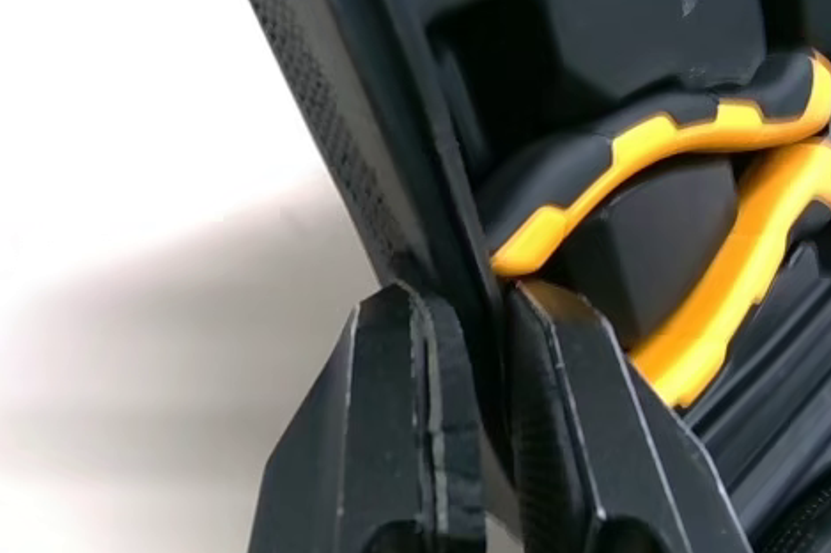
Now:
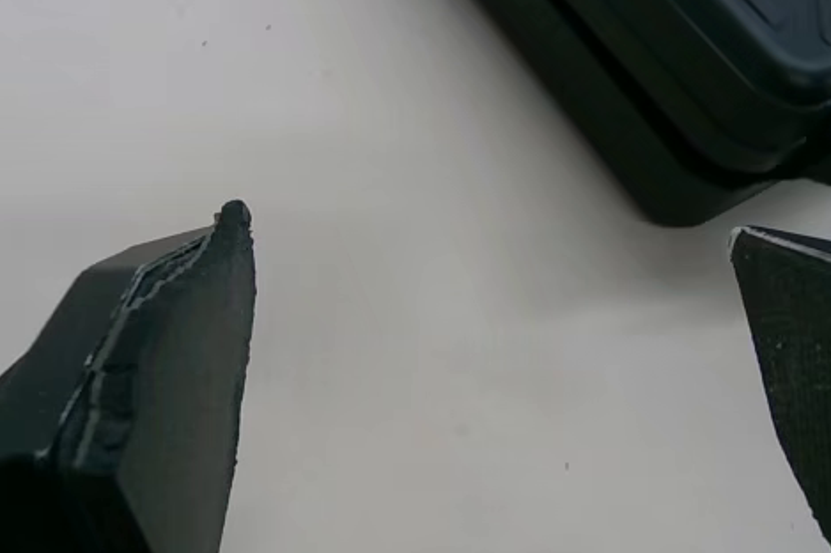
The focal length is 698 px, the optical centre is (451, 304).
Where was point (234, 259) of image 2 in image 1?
on the gripper
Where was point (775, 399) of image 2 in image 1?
on the gripper
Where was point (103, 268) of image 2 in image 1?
on the gripper
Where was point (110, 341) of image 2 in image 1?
on the gripper
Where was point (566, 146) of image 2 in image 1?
out of view
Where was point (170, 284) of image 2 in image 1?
on the gripper
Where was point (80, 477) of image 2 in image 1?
on the gripper
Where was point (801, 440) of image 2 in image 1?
on the gripper
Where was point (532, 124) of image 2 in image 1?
out of view
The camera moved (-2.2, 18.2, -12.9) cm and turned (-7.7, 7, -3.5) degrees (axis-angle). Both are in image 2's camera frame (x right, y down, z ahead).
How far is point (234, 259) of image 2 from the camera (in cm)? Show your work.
In image 1: it moves with the camera, so can't triangulate
Depth by eye ≈ 8.8 cm
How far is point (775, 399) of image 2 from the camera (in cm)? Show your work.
In image 1: it moves with the camera, so can't triangulate
Depth by eye ≈ 8.8 cm
